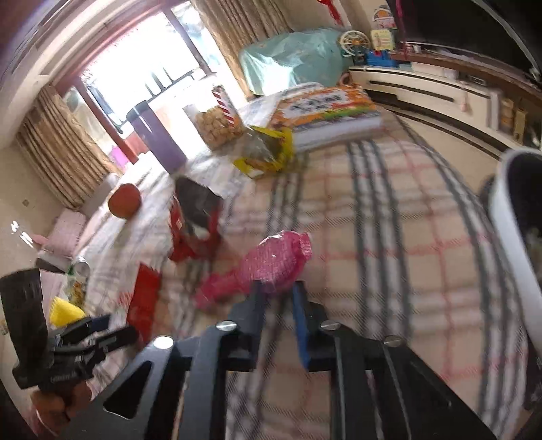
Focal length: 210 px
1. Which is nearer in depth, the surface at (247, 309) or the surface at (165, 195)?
The surface at (247, 309)
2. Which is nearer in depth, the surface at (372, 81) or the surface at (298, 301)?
The surface at (298, 301)
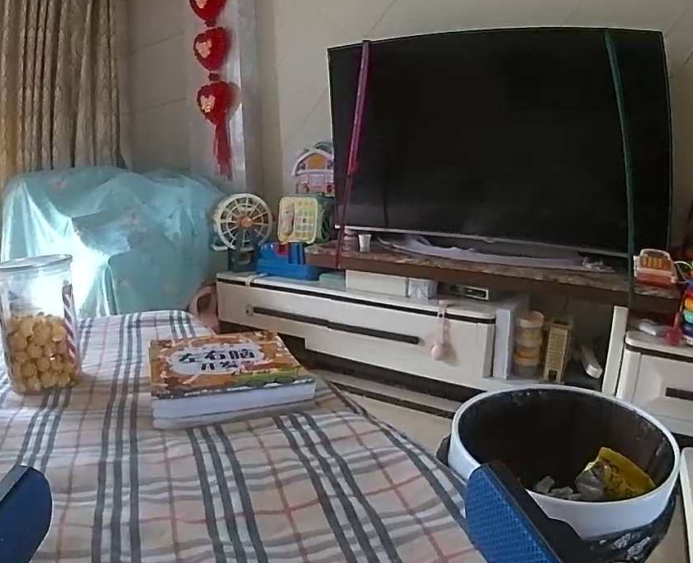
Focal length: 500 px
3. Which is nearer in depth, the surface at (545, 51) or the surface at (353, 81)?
The surface at (545, 51)
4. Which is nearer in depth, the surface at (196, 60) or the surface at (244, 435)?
The surface at (244, 435)
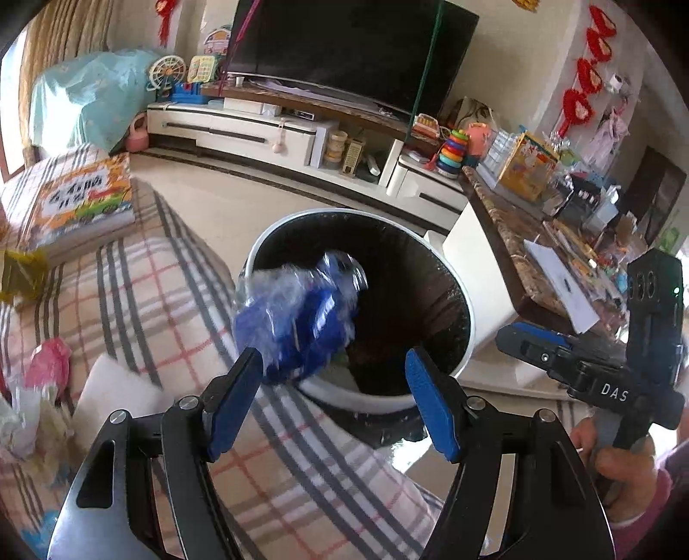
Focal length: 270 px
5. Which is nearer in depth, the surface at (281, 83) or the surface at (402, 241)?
The surface at (402, 241)
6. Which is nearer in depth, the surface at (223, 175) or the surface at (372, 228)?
The surface at (372, 228)
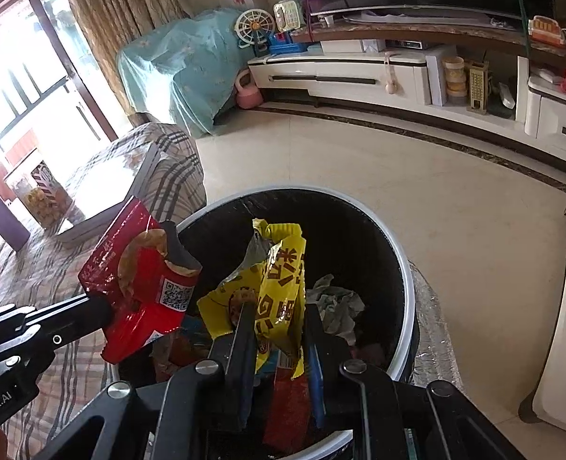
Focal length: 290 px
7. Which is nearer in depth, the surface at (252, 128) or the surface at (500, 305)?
The surface at (500, 305)
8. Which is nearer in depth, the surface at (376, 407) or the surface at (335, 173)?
The surface at (376, 407)
